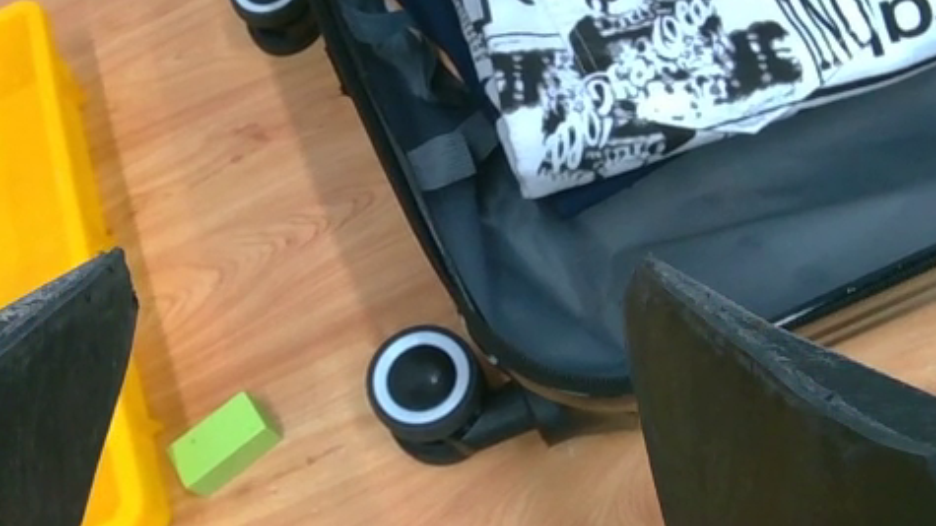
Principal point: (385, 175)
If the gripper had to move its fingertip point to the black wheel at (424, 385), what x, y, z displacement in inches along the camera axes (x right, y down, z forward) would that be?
(0.8, 3.1, 9.4)

